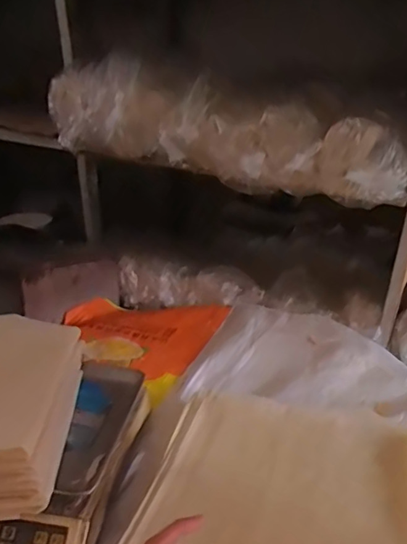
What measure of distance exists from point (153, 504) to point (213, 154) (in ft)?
1.99

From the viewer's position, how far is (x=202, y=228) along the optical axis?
4.909 ft

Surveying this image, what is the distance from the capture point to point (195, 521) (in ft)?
1.25

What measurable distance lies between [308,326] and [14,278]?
58.5 cm

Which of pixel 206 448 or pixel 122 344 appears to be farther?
pixel 122 344

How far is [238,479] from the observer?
0.59 metres

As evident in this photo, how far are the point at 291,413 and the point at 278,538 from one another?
225mm

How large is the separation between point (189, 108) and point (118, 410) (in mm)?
546

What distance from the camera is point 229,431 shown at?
2.199 ft

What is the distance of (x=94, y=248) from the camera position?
4.181ft

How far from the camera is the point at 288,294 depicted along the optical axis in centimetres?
104.5

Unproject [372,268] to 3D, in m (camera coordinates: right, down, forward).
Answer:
(0.429, 0.002, 1.201)

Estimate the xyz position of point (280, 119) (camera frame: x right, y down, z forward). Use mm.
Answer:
(133, -243, 853)

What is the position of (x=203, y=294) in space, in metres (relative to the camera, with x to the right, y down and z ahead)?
(0.003, 0.064, 1.113)

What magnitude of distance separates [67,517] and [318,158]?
2.142ft

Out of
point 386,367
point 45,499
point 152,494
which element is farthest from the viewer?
point 386,367

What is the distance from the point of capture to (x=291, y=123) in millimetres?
836

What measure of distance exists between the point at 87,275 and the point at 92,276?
12 millimetres

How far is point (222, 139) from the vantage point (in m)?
0.89

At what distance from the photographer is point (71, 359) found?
63.2 centimetres

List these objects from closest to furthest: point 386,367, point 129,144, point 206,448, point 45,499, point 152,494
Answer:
point 45,499 < point 152,494 < point 206,448 < point 386,367 < point 129,144

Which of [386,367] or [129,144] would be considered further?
[129,144]
